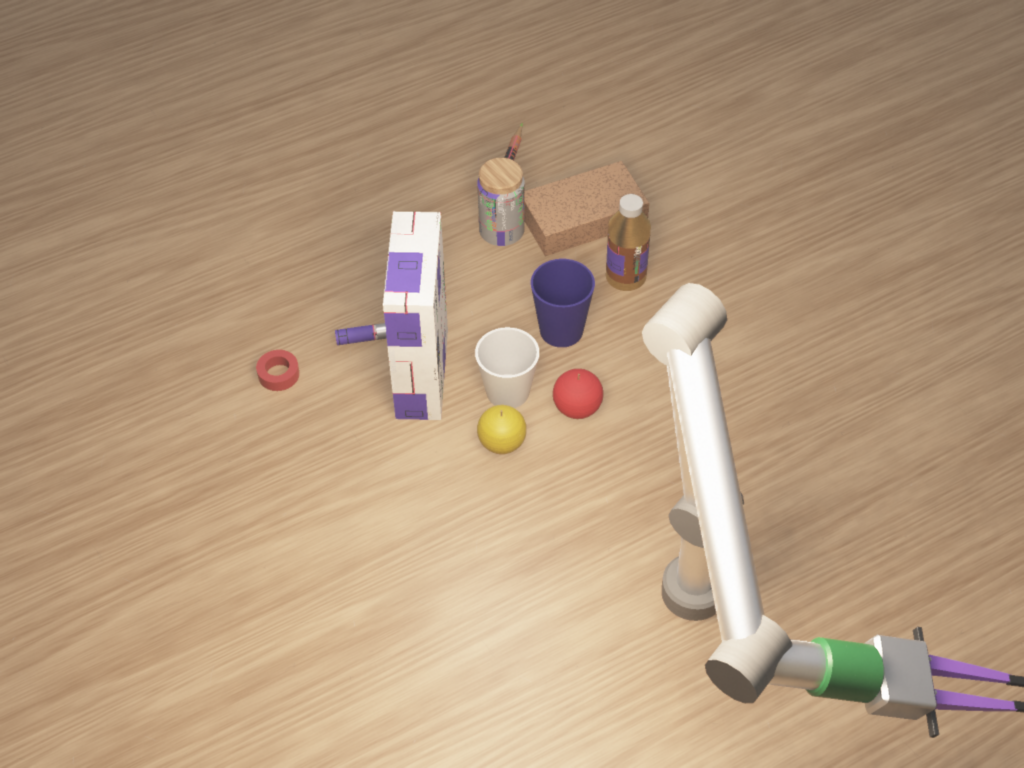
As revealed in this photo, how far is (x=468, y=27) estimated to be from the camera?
258.2cm

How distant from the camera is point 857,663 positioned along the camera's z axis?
1556mm

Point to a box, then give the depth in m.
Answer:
(578,207), 2.285 m

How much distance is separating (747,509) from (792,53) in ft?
2.788

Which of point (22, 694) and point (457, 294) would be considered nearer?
point (22, 694)

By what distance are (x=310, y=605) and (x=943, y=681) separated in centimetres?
74.1

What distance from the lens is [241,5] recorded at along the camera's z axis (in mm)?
2619

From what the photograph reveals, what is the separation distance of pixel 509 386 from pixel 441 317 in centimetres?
12.3

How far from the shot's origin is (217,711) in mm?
1869

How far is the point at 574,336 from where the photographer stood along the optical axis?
7.126 ft

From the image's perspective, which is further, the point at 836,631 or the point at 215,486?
the point at 215,486

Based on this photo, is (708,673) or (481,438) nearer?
(708,673)

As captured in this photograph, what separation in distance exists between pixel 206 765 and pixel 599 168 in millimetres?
1000

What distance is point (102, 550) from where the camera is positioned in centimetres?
200.1

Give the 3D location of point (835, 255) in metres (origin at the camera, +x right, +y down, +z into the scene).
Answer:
(0.449, -0.178, 2.284)

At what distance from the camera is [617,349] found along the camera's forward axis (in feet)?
7.170

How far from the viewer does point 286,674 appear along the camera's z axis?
189.7cm

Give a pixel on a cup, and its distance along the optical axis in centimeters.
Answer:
(562,300), 220.1 centimeters

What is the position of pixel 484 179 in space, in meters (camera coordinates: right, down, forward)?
(-0.037, -0.275, 2.214)
